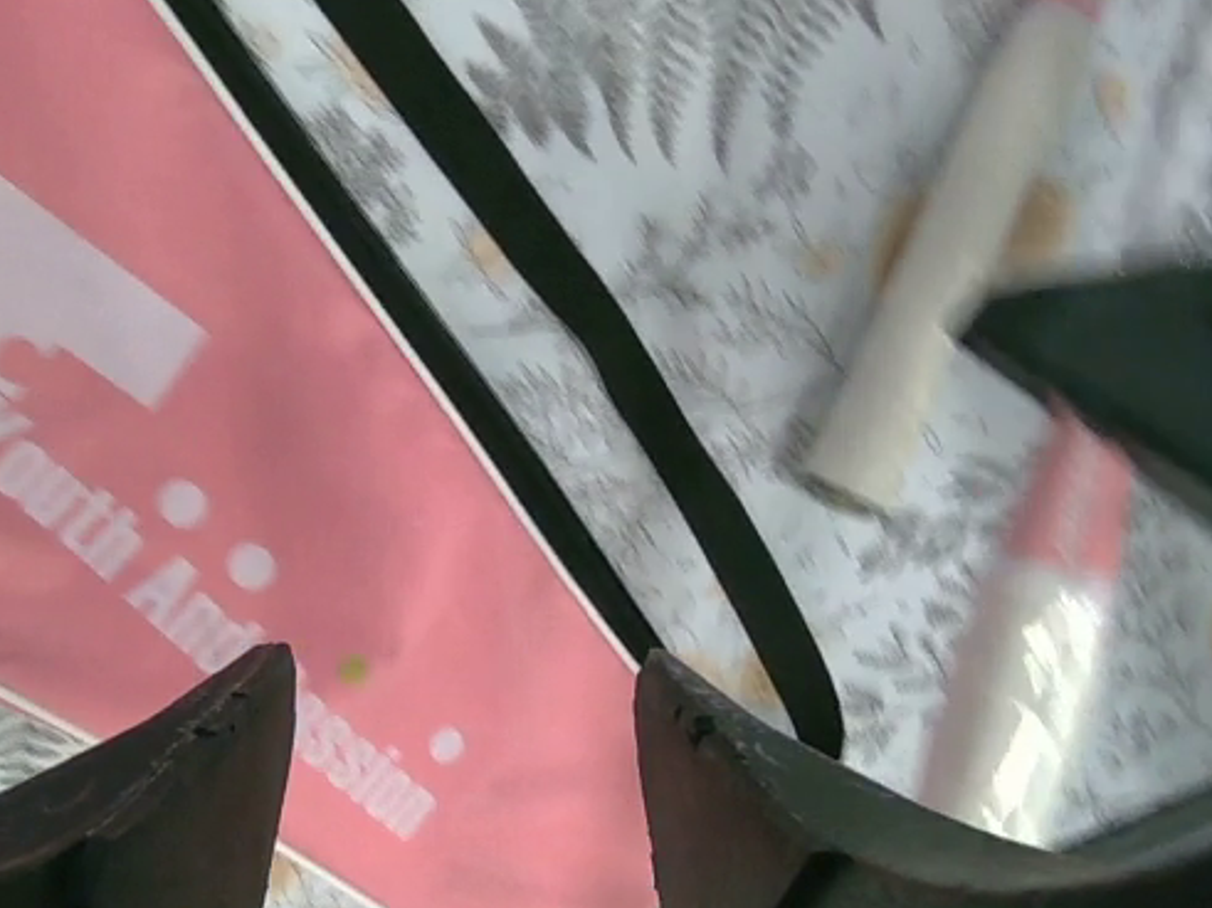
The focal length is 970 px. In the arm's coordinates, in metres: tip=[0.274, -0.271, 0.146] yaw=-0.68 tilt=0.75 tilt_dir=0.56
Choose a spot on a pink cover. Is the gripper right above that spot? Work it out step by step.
Pink cover: pixel (33, 363)
Where the gripper would land: (336, 546)
Gap right in the picture ≈ -0.074 m
Gap up in the picture ≈ 0.047 m
Picture right, in the arm's axes = (cos(yaw), sin(yaw)) = (cos(-0.68), sin(-0.68)) = (0.778, -0.629)
Picture up, in the arm's axes = (-sin(yaw), cos(yaw)) = (0.629, 0.778)
Move = gap right × picture right + gap up × picture up = -0.074 × (0.778, -0.629) + 0.047 × (0.629, 0.778) = (-0.028, 0.083) m
Goal = tip + move = (0.274, -0.271) + (-0.028, 0.083) = (0.246, -0.188) m
Length of the move = √((-0.028)² + 0.083²) = 0.088 m
Lined up (within 0.02 m)? 0.088 ≥ 0.02, so no
